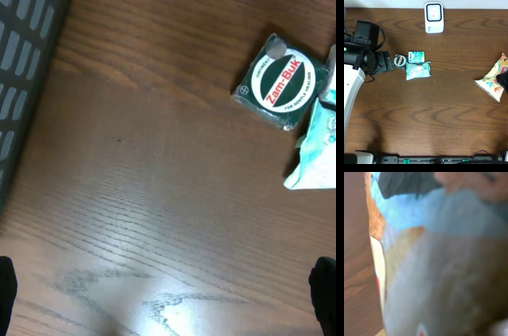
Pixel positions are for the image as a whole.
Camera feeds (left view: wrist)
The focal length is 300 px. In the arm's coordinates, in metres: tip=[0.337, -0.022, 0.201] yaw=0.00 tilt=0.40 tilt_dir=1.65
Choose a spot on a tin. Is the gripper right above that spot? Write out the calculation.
Tin: pixel (281, 82)
Where the gripper would land: (166, 189)
Offset right in the image ~ 0.102 m
Offset up in the image ~ 0.100 m
Image right, in the arm's axes = (cos(yaw), sin(yaw)) = (cos(0.00), sin(0.00)) = (1.000, 0.000)
Image up, in the arm's axes = (-sin(yaw), cos(yaw)) = (0.000, 1.000)
Move = offset right * image right + offset up * image up = 0.102 * (1.000, 0.000) + 0.100 * (0.000, 1.000) = (0.102, 0.100) m
Goal = tip + move = (0.337, -0.022) + (0.102, 0.100) = (0.439, 0.078) m
Distance to move = sqrt(0.102**2 + 0.100**2) = 0.143 m
Lined up (within 0.02 m)? 0.143 >= 0.02, so no
